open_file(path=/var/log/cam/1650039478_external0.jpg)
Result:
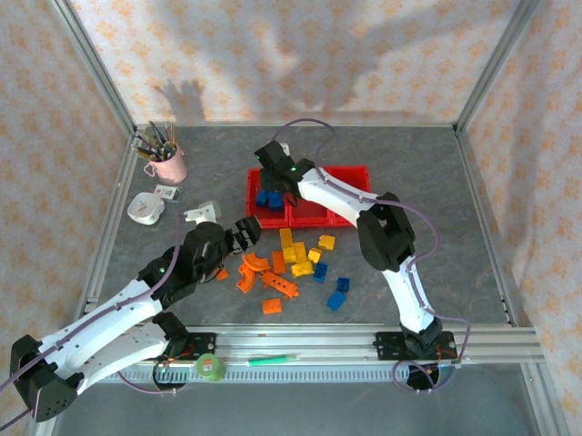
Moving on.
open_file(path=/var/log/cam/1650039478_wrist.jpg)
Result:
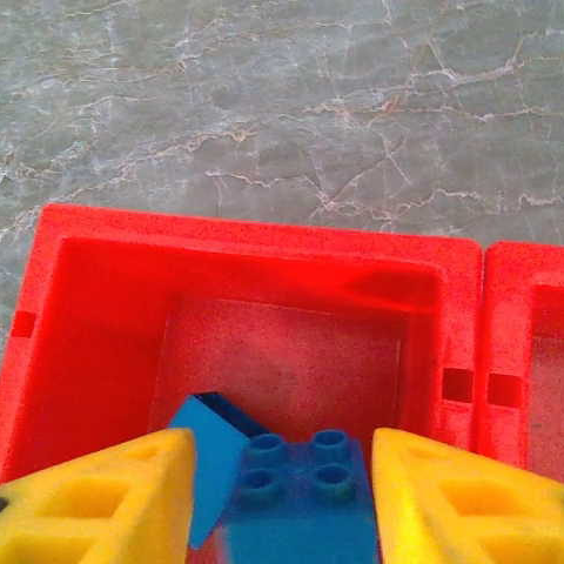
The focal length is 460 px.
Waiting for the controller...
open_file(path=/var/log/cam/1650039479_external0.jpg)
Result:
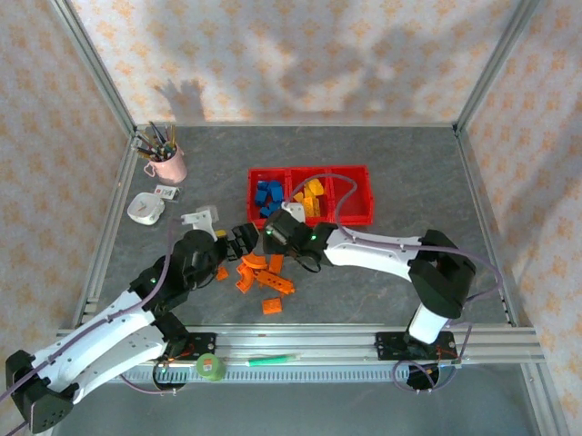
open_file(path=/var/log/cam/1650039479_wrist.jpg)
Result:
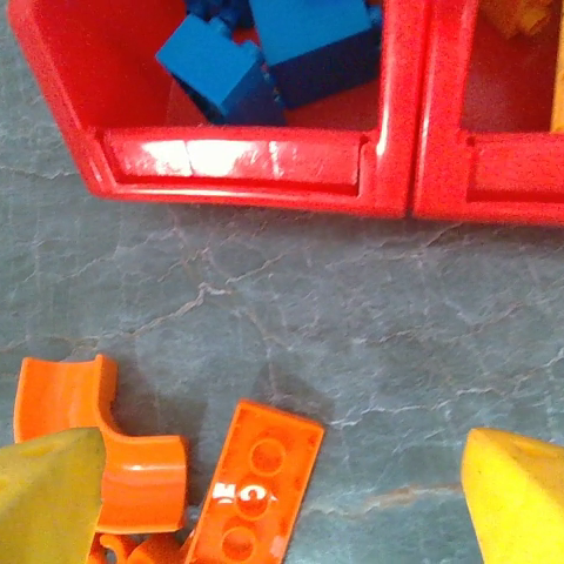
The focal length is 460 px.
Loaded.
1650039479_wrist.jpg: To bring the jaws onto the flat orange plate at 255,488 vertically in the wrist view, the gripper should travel 6.5 cm down.
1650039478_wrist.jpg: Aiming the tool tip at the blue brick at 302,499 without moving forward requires 0.4 cm to the right and 2.0 cm down.
